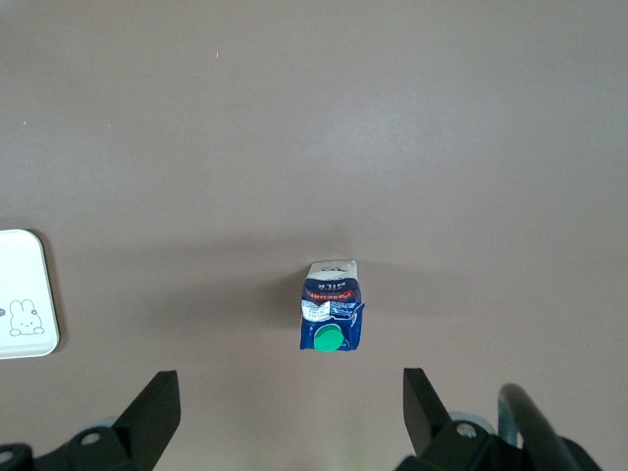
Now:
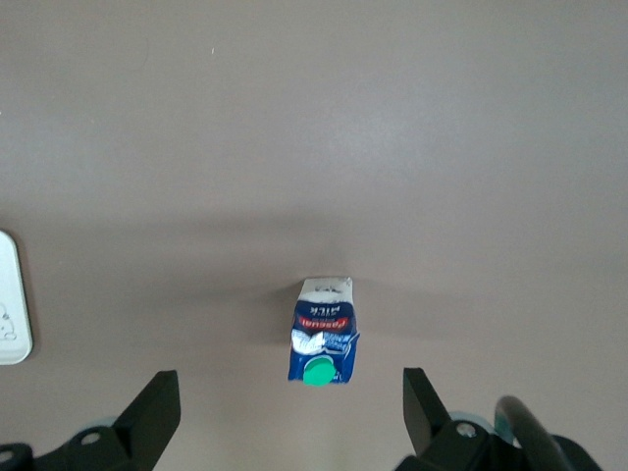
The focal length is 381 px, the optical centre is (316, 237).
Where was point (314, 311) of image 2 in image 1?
[321, 287]
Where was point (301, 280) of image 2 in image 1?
[309, 264]
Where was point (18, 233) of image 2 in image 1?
[43, 232]
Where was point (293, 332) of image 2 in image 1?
[303, 302]
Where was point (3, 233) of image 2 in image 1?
[30, 232]
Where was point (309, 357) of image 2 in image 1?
[319, 325]
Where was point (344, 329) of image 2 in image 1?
[350, 298]
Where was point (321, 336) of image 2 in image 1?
[328, 304]
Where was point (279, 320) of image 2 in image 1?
[289, 303]
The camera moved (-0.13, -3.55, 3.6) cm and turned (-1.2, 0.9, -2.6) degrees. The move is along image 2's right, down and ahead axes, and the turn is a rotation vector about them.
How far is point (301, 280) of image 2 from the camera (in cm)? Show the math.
Match in image 1: (309, 264)
Lens distortion: small
With the camera's turn undone = (309, 264) rotated by (1.2, -0.9, 2.6) degrees = (302, 256)
Shift in y = 256 - 280 = -24 px
Pixels from centre = 256 - 237 = 19 px
Depth = (focal length * move down - pixels from centre * move ahead) / shift = (381 * (-3.55) - 19 * 3.6) / (-24) = (-1352.55 - 68.4) / (-24) = -1420.95 / (-24) = 59.2 cm
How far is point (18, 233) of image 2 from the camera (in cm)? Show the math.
Match in image 1: (43, 232)
Lens distortion: small
With the camera's turn undone = (43, 232) rotated by (1.2, -0.9, 2.6) degrees = (34, 211)
Shift in y = 211 - 233 = -22 px
Pixels from centre = 211 - 237 = -26 px
Depth = (focal length * move down - pixels from centre * move ahead) / shift = (381 * (-3.55) - (-26) * 3.6) / (-22) = (-1352.55 - (-93.6)) / (-22) = -1258.95 / (-22) = 57.2 cm
